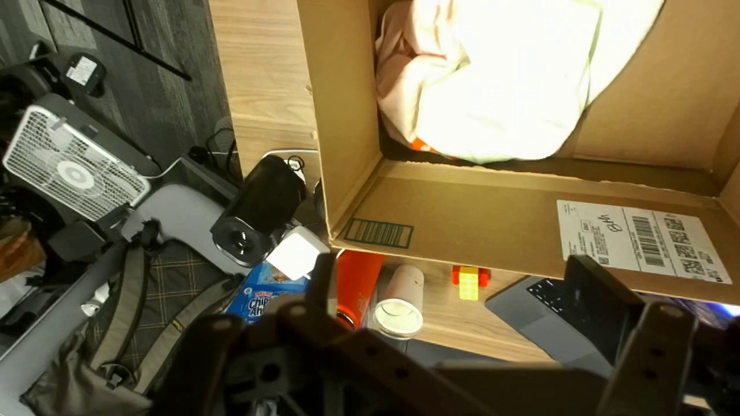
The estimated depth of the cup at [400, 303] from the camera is 76.0 centimeters.
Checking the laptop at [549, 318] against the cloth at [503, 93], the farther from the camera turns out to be the laptop.
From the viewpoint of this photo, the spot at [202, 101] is 167.3 centimeters away.
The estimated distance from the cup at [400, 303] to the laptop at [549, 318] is 28.9 centimeters.
